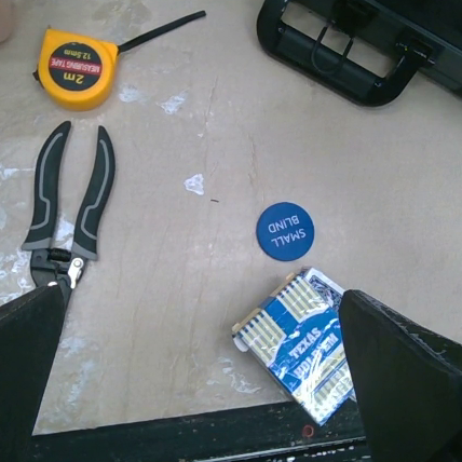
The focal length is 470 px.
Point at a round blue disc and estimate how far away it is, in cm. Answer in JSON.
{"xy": [286, 222], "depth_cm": 38.7}
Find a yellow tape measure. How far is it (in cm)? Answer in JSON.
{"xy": [76, 65], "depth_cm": 35.9}
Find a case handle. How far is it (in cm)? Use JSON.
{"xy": [299, 50], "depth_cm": 39.1}
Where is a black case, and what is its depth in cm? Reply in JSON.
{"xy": [429, 23], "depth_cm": 37.5}
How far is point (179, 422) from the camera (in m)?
0.358
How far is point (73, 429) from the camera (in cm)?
34.4
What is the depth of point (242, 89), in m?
0.400
